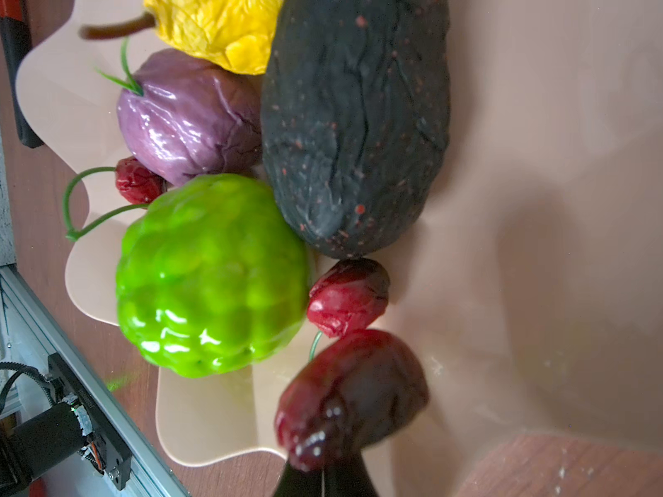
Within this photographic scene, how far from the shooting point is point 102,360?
333mm

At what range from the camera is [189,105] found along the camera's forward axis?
10.2 cm

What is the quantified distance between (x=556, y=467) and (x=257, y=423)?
0.413 feet

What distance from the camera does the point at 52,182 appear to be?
12.10 inches

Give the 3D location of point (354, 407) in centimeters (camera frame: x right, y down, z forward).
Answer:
(0.6, 3.8, 7.2)

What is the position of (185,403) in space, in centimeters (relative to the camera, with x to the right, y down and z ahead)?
(-7.2, 7.2, 13.8)

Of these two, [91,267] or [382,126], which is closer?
[382,126]

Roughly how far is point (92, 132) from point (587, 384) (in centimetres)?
25.4

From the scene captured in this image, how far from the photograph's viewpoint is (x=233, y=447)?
126 millimetres

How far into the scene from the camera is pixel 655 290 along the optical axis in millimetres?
91

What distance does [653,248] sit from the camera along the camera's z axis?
0.088 meters

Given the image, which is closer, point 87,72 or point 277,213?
point 277,213

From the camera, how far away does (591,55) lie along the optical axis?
0.079 m

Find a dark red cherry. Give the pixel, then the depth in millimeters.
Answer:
(351, 396), 73 millimeters

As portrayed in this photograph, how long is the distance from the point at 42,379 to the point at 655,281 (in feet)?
2.071

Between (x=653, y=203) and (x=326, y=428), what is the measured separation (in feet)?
0.363

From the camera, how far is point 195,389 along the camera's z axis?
141 millimetres
